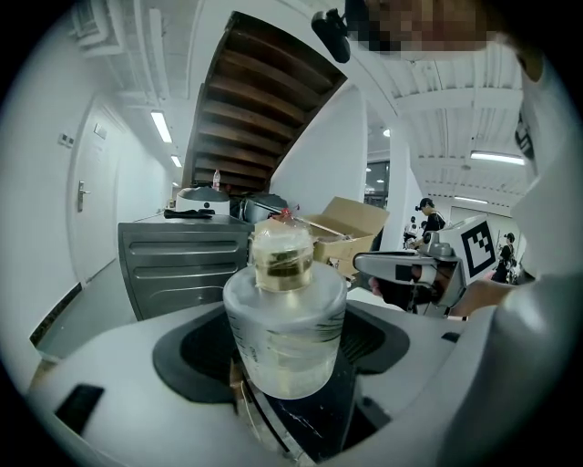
the spot at pixel (x=301, y=114) / the spot at pixel (x=232, y=134) distance (meters) = 0.89
proximity winner the spot at pixel (x=372, y=157) vs the spot at pixel (x=201, y=256) = spot at pixel (x=201, y=256)
the spot at pixel (x=232, y=134) depth value (meters) = 1.43
the spot at pixel (x=215, y=136) z distance from camera (meters) = 1.36
the spot at pixel (x=309, y=171) observed depth (meters) = 1.69
the spot at pixel (x=301, y=114) depth (meters) = 1.41
